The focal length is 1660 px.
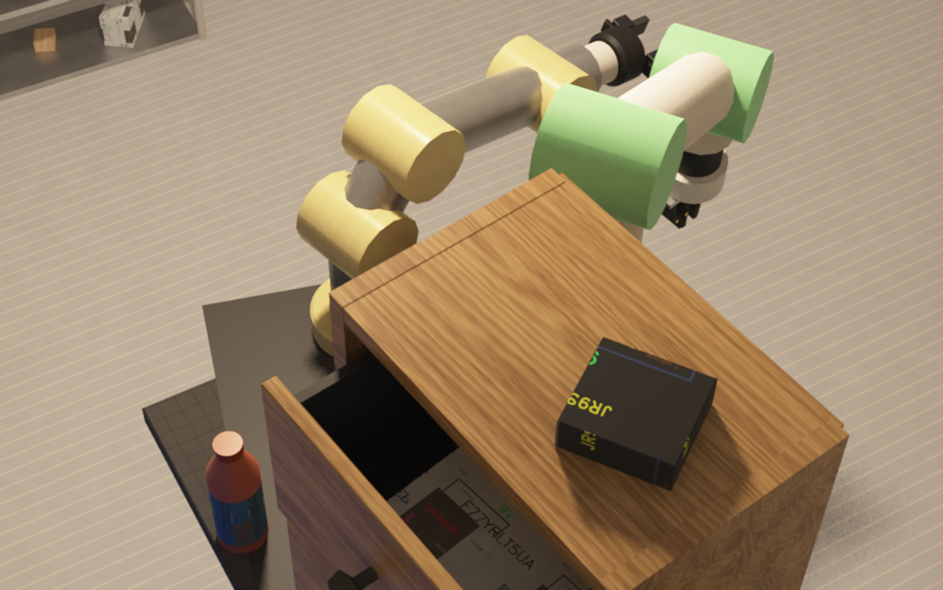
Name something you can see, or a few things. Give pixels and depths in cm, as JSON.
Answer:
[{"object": "box", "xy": [636, 413], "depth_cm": 101.1}]

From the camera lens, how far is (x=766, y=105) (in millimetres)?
3453

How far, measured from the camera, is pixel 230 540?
68.76 inches

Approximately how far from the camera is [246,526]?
5.669 feet

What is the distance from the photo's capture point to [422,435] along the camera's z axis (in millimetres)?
1232

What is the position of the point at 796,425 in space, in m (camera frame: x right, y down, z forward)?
(0.204, 0.082, 1.040)

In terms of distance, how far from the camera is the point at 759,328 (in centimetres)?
306.5

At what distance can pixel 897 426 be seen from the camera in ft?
9.60

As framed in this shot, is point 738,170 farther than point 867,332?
Yes

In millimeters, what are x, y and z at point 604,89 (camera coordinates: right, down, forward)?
(279, -431, 3479)

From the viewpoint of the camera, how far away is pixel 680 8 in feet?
11.98

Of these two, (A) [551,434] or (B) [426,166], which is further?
(B) [426,166]

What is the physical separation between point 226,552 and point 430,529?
0.68 metres

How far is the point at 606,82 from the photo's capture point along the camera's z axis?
204.9 cm

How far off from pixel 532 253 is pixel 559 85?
84.0cm

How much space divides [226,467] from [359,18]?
2.10 m

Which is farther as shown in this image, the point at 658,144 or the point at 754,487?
the point at 658,144

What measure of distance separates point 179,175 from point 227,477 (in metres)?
1.72
